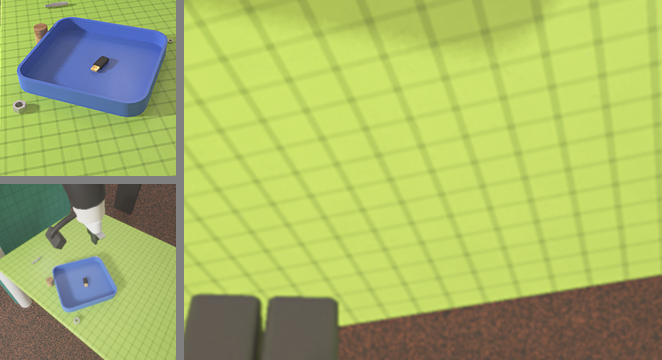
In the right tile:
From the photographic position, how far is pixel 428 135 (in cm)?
44.9

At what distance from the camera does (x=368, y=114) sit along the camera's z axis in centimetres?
42.9

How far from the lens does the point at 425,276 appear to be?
58.2cm

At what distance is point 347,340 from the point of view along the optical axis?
6.916 ft

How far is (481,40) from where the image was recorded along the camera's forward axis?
39.0 cm

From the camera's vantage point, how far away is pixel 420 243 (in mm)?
544

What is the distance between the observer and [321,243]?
53.5 cm

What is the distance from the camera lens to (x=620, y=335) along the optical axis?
218.1 centimetres

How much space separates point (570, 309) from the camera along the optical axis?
203.7 centimetres
